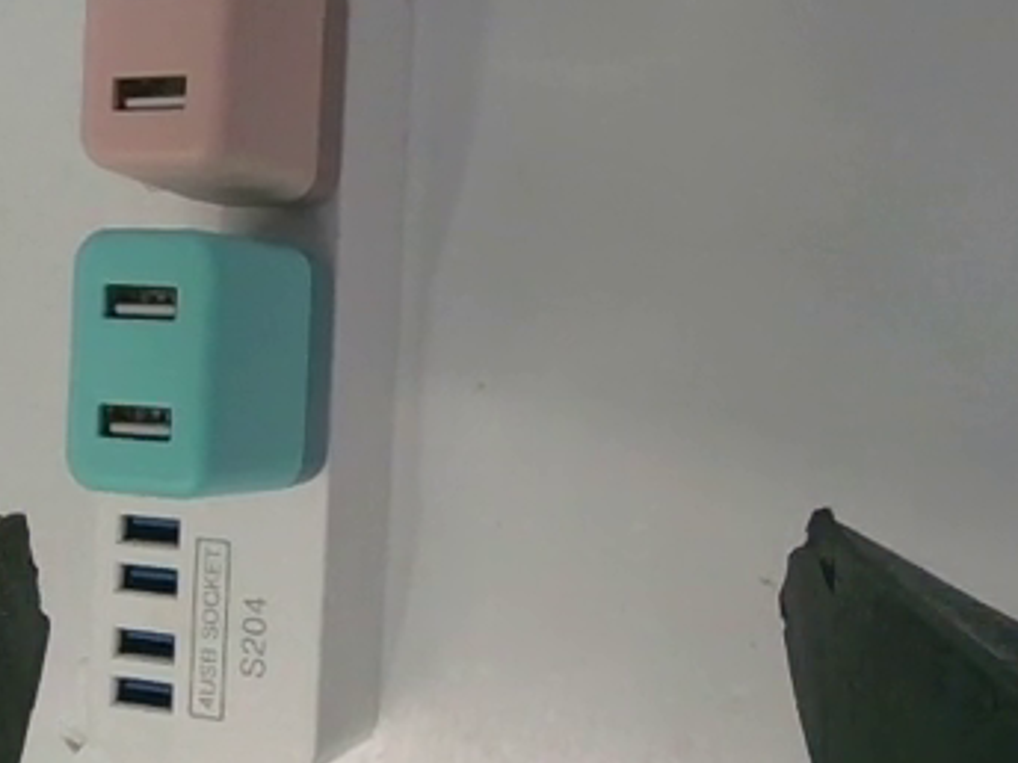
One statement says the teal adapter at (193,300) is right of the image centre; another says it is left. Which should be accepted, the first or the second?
the second
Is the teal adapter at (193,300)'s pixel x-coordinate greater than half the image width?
no
